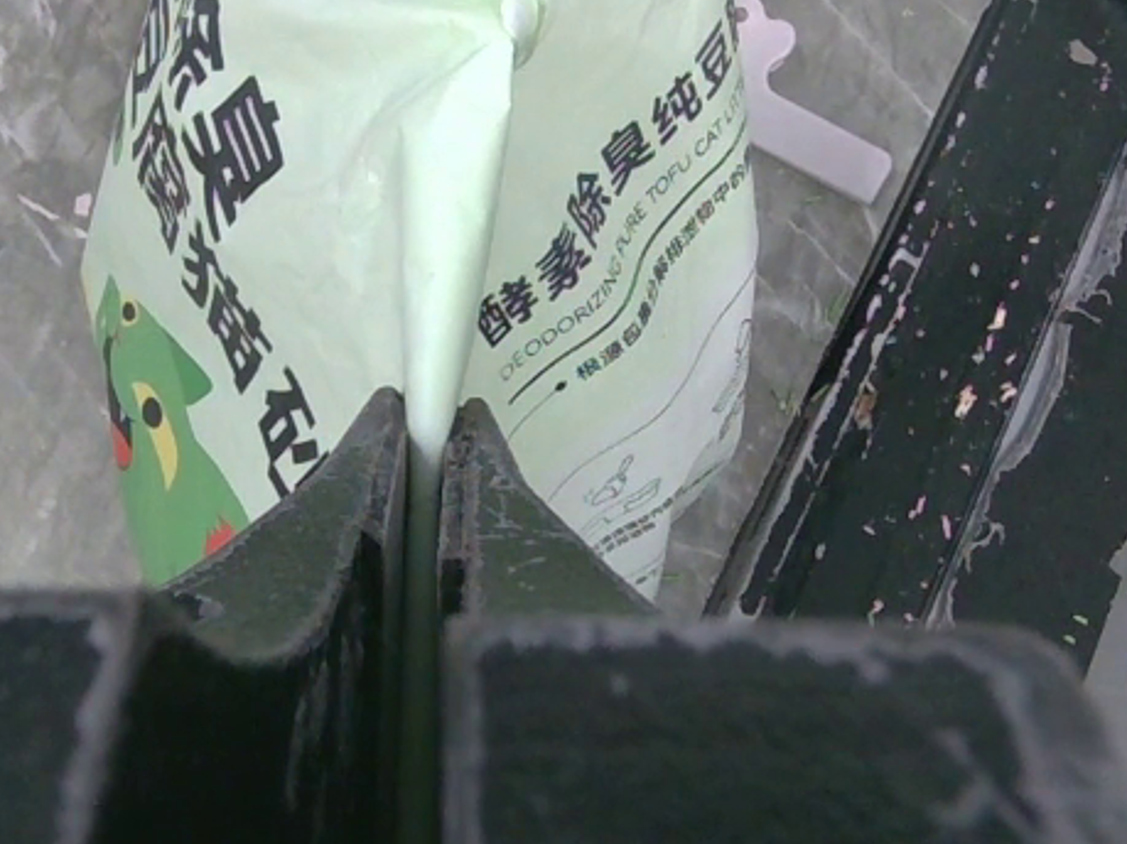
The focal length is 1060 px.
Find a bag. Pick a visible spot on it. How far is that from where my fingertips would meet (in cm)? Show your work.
Where the fingertips would meet: at (439, 411), depth ≈ 14.9 cm
Bag: at (423, 199), depth ≈ 14.2 cm
Ahead = object depth - fingertip depth = 14.2 - 14.9 = -0.7 cm
Right of the fingertips ≈ -0.2 cm
Down from the fingertips ≈ -2.9 cm
Straight-line distance = √(ahead² + right² + down²) = √((-0.7)² + (-0.2)² + (-2.9)²) = 3.0 cm
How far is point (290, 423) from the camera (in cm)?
18.3
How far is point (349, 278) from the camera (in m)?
0.163
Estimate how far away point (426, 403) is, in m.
0.131
